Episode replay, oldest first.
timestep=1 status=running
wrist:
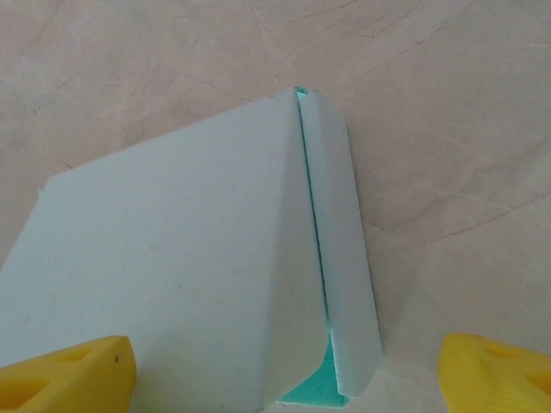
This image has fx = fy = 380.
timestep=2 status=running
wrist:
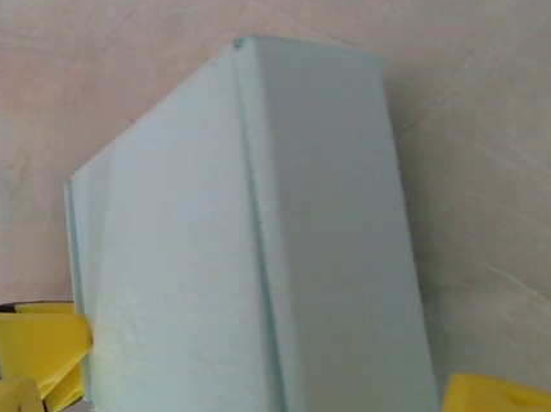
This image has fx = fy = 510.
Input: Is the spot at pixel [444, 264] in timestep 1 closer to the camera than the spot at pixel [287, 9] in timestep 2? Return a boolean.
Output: true
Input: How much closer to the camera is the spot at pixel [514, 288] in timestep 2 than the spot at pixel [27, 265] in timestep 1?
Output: 3.7 centimeters
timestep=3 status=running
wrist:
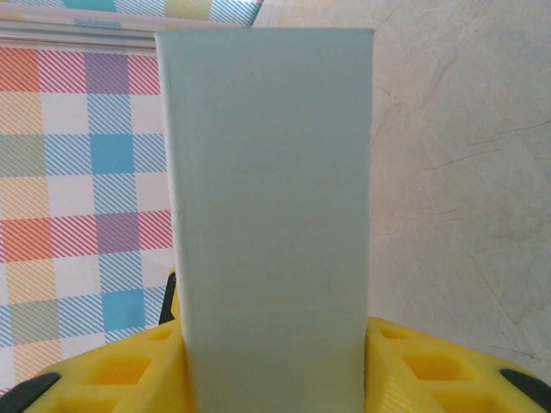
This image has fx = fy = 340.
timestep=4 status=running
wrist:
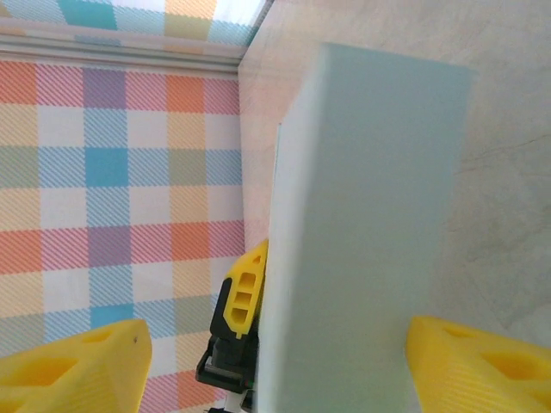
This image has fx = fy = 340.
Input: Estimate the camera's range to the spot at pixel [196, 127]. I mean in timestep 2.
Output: 12.4 centimeters
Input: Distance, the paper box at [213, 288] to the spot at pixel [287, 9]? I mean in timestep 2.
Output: 10.5 centimeters
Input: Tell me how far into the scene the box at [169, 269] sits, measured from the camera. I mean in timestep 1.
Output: 11.4 centimeters
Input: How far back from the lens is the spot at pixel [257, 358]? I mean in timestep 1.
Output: 8.5 centimeters
